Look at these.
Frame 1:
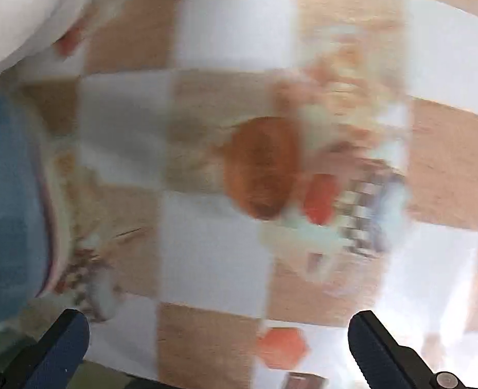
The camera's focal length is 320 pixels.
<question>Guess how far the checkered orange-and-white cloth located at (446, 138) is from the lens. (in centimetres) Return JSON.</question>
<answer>{"estimate_cm": 17.2}</answer>
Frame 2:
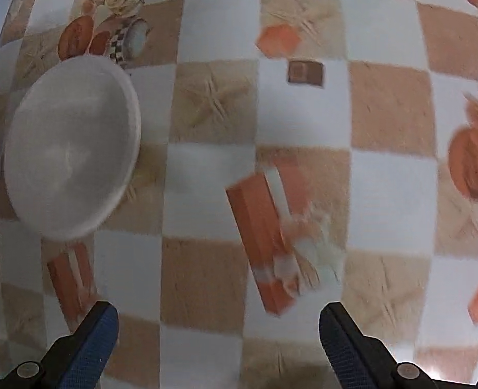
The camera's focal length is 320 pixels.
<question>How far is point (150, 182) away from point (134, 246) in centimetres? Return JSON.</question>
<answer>{"estimate_cm": 4.8}</answer>
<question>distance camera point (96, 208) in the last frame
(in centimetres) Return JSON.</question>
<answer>{"estimate_cm": 21.2}</answer>
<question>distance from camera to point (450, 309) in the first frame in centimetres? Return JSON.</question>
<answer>{"estimate_cm": 18.3}</answer>
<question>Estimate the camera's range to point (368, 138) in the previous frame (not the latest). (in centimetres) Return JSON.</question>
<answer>{"estimate_cm": 17.7}</answer>
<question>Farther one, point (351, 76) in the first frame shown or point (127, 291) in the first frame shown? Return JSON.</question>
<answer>{"estimate": "point (127, 291) in the first frame shown"}</answer>
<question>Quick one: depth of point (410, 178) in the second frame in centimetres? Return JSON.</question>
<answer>{"estimate_cm": 20.5}</answer>
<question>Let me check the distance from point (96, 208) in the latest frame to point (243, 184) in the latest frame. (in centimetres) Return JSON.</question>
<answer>{"estimate_cm": 10.6}</answer>
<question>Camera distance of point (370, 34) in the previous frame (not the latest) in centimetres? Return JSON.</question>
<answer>{"estimate_cm": 16.4}</answer>
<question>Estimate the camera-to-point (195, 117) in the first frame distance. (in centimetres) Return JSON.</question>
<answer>{"estimate_cm": 18.5}</answer>
